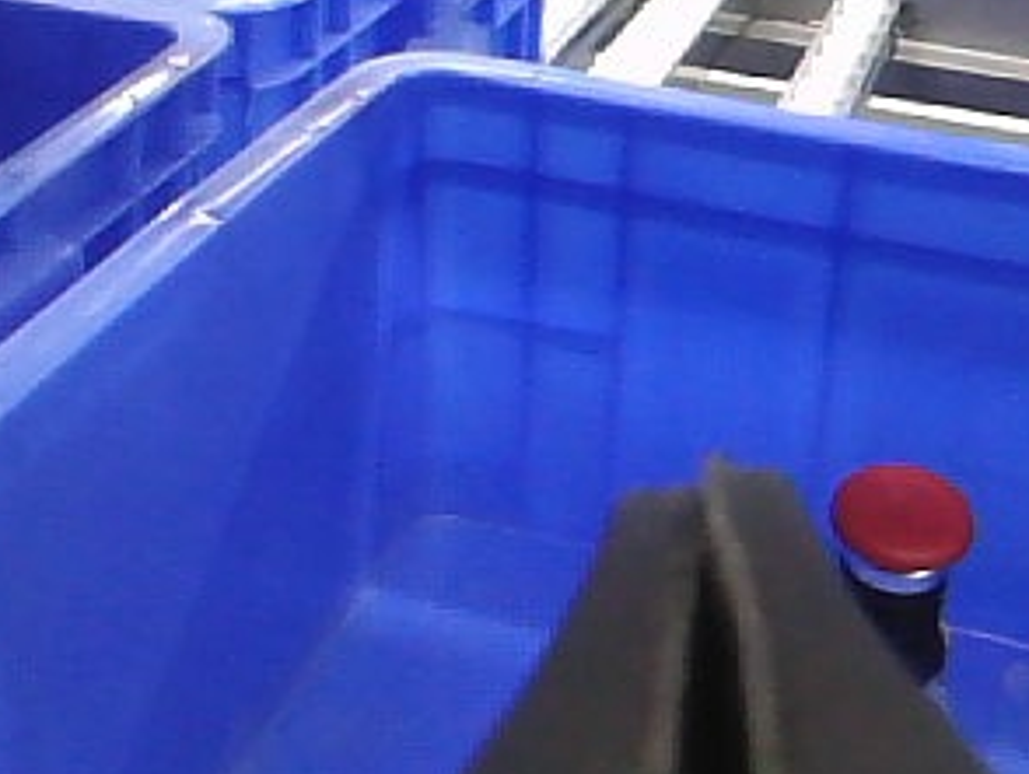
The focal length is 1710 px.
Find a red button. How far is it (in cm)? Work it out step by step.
Location: (897, 513)
Endpoints: (831, 518), (971, 518)
Size in the image = 971 - 831 = 140 px
Physical size ≈ 3.6 cm
Distance = focal length · physical size / size in the image = 1710 · 3.6 / 140 = 44.0 cm
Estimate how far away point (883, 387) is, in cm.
47.6
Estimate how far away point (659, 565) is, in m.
0.100
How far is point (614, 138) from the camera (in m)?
0.468
